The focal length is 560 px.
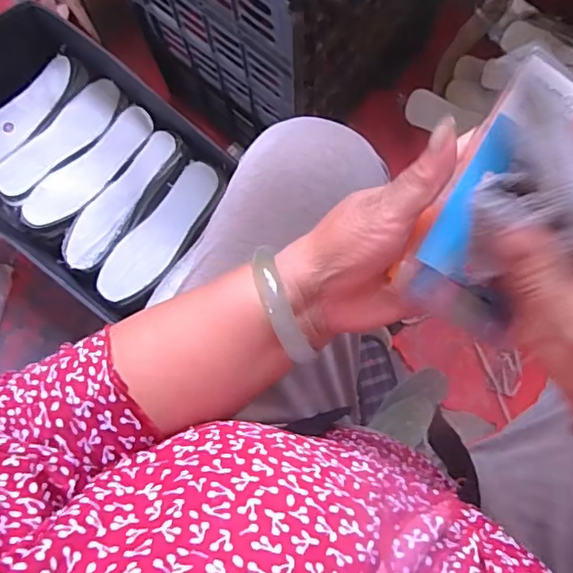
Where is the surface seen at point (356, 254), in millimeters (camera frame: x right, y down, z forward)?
(36, -16, 287)

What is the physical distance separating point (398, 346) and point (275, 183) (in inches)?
20.63

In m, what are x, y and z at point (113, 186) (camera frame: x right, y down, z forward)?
(-0.243, -0.141, 0.785)

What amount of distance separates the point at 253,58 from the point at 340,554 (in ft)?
1.742

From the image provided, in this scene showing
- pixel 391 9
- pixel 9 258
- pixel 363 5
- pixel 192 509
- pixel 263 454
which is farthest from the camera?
pixel 9 258

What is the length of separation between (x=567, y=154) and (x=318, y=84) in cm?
49.0

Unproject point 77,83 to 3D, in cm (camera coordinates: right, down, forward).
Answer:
(-30.9, -29.9, 82.2)

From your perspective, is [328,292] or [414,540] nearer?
[414,540]

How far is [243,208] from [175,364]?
0.461ft

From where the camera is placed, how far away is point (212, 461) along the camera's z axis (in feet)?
0.880

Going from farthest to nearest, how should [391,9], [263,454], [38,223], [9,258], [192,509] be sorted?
[9,258] > [38,223] > [391,9] > [263,454] > [192,509]

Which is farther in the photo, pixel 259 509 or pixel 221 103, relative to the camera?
pixel 221 103

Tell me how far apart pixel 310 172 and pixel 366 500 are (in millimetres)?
217

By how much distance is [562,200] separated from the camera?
0.241 metres

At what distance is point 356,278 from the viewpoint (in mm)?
296

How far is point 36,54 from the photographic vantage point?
818 millimetres

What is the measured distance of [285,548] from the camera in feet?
0.766

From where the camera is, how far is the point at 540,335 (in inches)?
9.90

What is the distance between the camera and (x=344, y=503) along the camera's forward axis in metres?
0.263

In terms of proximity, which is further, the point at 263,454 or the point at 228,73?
the point at 228,73

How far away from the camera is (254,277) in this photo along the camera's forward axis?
0.313 metres

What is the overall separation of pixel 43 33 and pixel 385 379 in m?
0.711

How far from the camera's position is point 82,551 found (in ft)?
0.711
